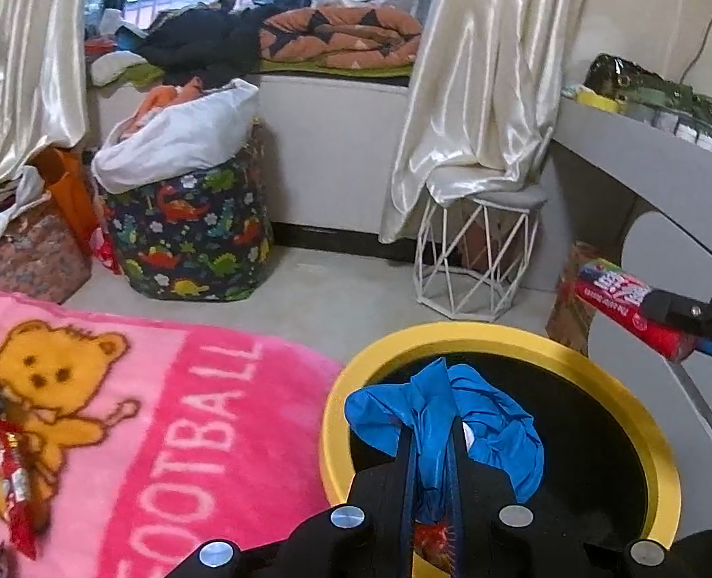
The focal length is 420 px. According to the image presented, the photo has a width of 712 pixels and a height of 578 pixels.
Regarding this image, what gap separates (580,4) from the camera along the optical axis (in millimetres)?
983

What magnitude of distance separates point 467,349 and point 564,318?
950mm

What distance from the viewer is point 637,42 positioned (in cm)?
104.1

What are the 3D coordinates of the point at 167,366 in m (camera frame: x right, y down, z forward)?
(-0.159, 0.060, 0.323)

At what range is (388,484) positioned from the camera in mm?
84

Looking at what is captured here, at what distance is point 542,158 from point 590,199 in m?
0.25

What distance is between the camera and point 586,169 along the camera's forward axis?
1245 millimetres

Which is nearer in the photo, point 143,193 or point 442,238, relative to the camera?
point 143,193

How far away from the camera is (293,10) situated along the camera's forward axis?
4.027 ft

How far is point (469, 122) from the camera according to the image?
3.892 feet

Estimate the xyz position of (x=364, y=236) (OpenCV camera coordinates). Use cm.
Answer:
(2.9, -19.3, 154.9)

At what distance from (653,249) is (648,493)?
0.55 metres

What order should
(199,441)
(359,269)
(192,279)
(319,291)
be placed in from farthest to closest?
1. (359,269)
2. (319,291)
3. (192,279)
4. (199,441)

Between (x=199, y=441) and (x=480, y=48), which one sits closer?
(x=199, y=441)

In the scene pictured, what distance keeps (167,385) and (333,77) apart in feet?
4.08

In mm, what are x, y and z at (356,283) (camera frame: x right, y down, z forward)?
(1, -20, 1440)

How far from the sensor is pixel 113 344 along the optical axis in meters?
0.33

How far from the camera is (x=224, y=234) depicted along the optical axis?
1.14 meters

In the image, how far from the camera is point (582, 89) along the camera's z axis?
3.471 feet

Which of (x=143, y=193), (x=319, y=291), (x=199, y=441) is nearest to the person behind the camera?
(x=199, y=441)

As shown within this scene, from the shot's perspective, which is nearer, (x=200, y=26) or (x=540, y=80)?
(x=540, y=80)

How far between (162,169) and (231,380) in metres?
0.84

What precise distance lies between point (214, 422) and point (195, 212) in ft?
2.93
